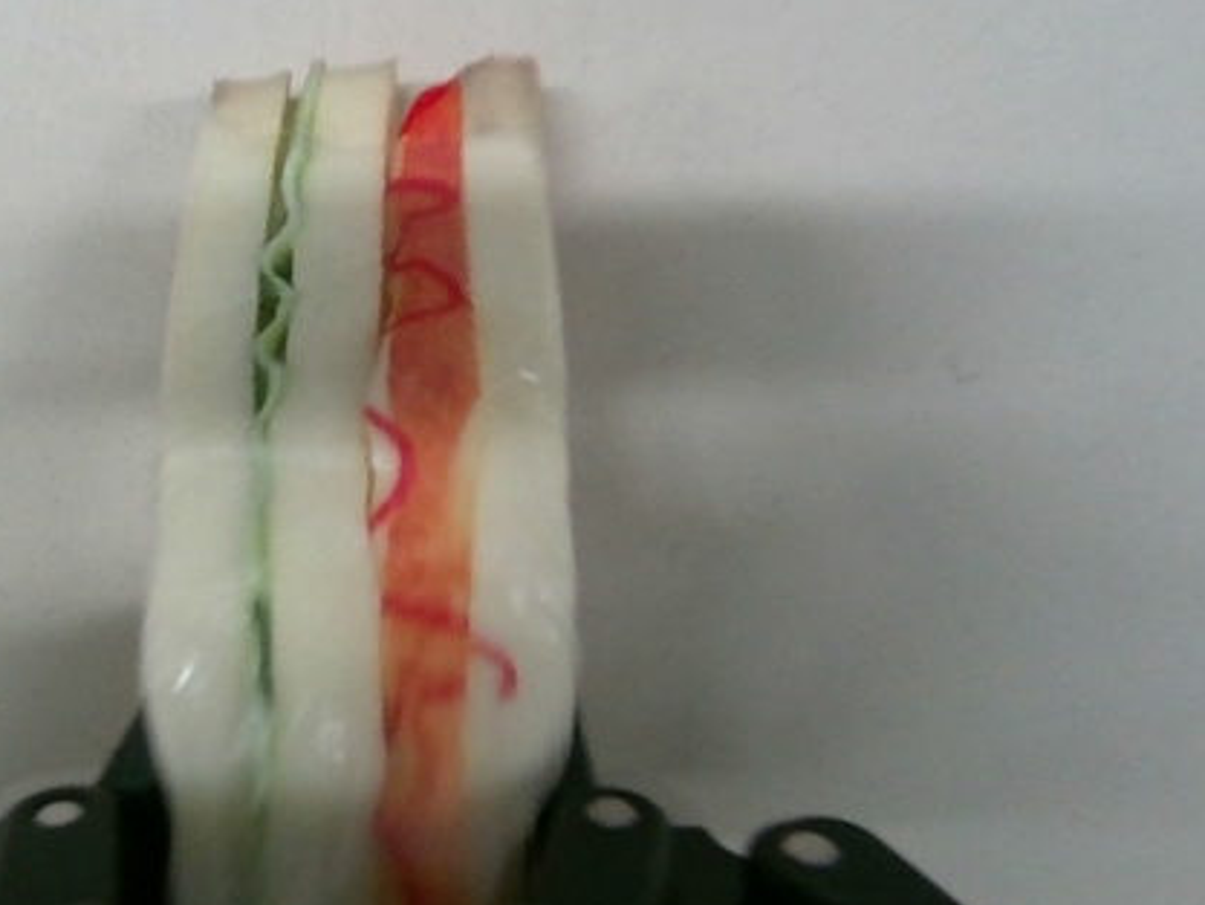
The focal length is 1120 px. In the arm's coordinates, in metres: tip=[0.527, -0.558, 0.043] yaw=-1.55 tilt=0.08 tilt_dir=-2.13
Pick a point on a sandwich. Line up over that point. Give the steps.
Sandwich: at (362, 573)
Spot straight below the gripper: (372, 715)
Error right in the image ~ 0.000 m
Error up in the image ~ 0.037 m
Image right, in the arm's axes = (cos(yaw), sin(yaw)) = (cos(-1.55), sin(-1.55)) = (0.021, -1.000)
Image up, in the arm's axes = (-sin(yaw), cos(yaw)) = (1.000, 0.021)
Move = error right * image right + error up * image up = 0.000 * (0.021, -1.000) + 0.037 * (1.000, 0.021) = (0.037, 0.001) m
Goal = tip + move = (0.527, -0.558) + (0.037, 0.001) = (0.564, -0.557) m
Distance to move = sqrt(0.037**2 + 0.001**2) = 0.037 m
Lined up to begin with (within 0.02 m)? 0.037 >= 0.02, so no
